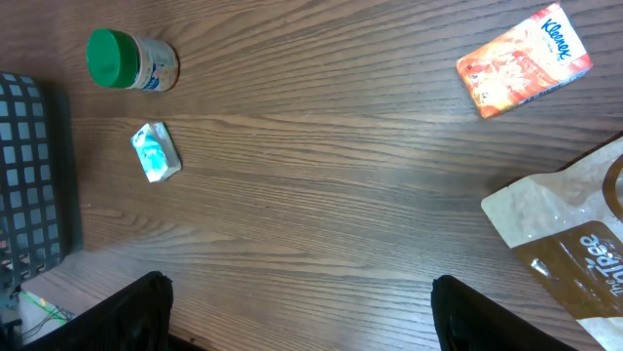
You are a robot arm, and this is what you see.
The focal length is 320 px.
**Who's farther from the camera here, pixel (x=372, y=184) or pixel (x=246, y=320)?**
Pixel (x=246, y=320)

**Who's farther from the camera here, pixel (x=248, y=83) or pixel (x=560, y=313)?**
Pixel (x=248, y=83)

**Who's farther from the camera here, pixel (x=65, y=86) or pixel (x=560, y=212)?**
Pixel (x=65, y=86)

